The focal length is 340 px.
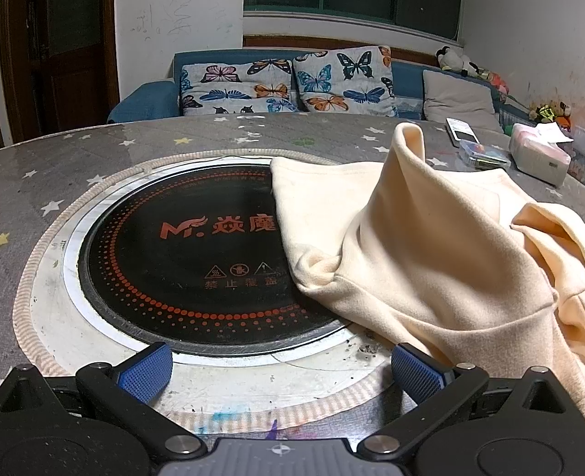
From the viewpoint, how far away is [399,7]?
2.404 metres

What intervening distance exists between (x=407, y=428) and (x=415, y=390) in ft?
0.176

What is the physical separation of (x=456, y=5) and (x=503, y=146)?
3.066 metres

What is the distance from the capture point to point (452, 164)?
1.303 ft

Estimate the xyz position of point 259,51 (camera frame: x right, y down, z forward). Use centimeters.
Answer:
(-17.9, -108.3, 176.3)

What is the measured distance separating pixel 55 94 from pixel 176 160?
7.799ft

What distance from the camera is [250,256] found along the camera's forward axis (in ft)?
0.733

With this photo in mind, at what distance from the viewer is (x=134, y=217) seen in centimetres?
26.0

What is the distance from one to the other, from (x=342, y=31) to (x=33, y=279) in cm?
266.4

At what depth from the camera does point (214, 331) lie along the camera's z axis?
0.168 metres

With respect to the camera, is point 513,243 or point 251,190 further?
point 251,190

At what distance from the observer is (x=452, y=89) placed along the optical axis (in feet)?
6.469

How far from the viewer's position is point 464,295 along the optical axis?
0.147 meters

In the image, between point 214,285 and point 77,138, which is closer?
point 214,285

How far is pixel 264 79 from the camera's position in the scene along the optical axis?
5.636 feet

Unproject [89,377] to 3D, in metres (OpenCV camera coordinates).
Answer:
(-0.058, 0.039, 0.078)

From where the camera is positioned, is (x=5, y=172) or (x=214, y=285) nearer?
(x=214, y=285)

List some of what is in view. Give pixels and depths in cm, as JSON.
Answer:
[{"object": "rumpled cream garment", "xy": [441, 253], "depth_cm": 16.8}]
